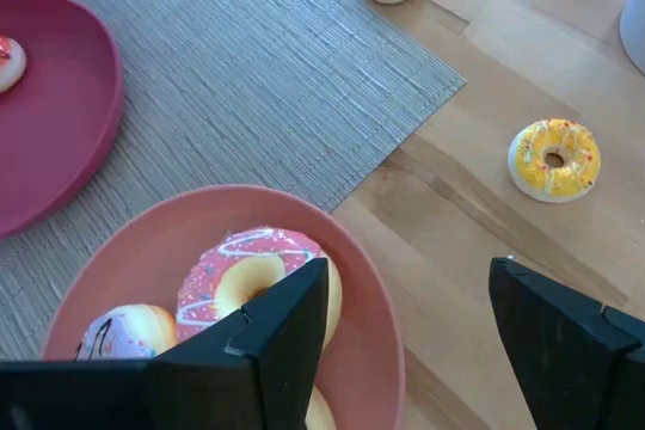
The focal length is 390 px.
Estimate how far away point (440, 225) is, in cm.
23.0
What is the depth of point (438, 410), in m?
0.204
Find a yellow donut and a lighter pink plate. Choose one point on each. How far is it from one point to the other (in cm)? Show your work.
Yellow donut: at (553, 139), depth ≈ 21.8 cm
Lighter pink plate: at (134, 272), depth ≈ 23.1 cm
Difference in the image plane ≈ 25.6 cm
Depth difference = 23.1 - 21.8 = 1.3 cm
Distance = √(difference in the image plane² + depth difference²) = √(25.6² + 1.3²) = 25.6 cm
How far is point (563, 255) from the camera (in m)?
0.217
